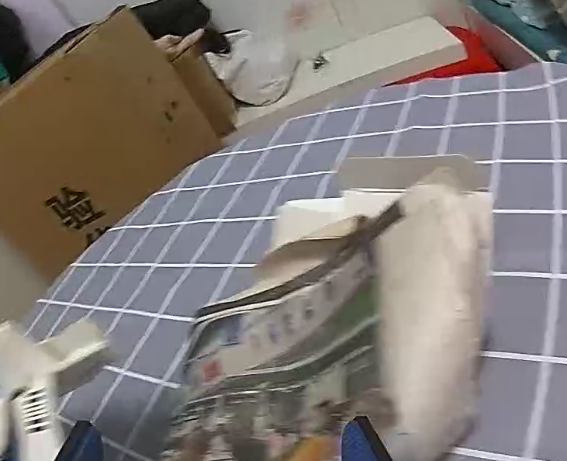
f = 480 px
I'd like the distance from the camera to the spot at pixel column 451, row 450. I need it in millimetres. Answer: Maybe 138 mm.
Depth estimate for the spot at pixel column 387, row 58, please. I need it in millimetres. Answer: The camera is 1177 mm from the spot at pixel column 387, row 58.
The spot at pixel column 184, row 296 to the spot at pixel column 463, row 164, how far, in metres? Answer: My estimate is 0.168 m.
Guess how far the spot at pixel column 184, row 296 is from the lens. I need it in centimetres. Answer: Its depth is about 26.2 cm.
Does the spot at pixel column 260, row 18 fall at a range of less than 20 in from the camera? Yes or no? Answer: no
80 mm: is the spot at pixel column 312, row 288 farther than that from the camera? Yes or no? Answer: yes
